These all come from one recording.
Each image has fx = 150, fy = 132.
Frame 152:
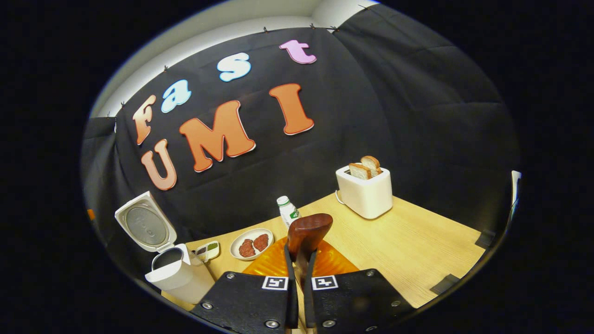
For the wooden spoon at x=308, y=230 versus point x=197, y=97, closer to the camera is the wooden spoon at x=308, y=230.
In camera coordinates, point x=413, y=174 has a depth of 69.8 cm.
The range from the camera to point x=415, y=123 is 56.8 cm.
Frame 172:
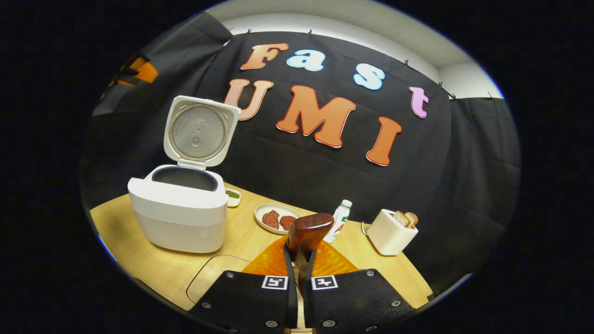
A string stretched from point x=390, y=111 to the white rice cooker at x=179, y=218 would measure 103.2 cm.
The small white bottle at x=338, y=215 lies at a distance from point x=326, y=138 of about 46.5 cm.
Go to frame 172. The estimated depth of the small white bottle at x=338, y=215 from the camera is 47.1 cm.
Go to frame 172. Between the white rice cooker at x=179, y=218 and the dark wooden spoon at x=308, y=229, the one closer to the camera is the dark wooden spoon.
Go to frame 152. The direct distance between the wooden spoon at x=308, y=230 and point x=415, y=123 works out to 84.7 cm.
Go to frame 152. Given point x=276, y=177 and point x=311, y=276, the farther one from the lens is point x=276, y=177.
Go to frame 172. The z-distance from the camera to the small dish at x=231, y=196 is 63.1 cm.
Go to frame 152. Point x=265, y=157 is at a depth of 72.3 cm.
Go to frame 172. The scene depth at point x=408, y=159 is 73.1 cm.
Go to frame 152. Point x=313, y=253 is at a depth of 9.6 cm.
